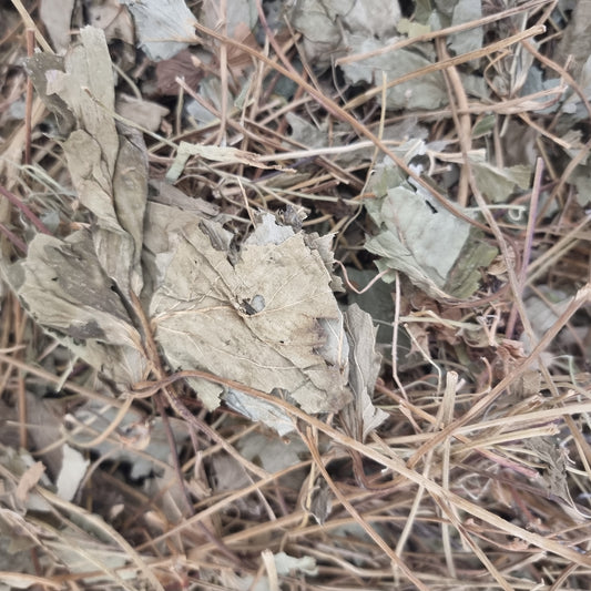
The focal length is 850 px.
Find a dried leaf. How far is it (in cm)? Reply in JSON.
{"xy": [250, 317], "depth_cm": 11.7}
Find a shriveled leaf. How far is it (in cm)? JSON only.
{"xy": [101, 153], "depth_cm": 11.9}
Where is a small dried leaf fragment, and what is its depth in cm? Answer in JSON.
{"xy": [362, 374], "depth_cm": 11.8}
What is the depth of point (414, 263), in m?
0.120
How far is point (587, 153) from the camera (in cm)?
12.5
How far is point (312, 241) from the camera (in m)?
0.114
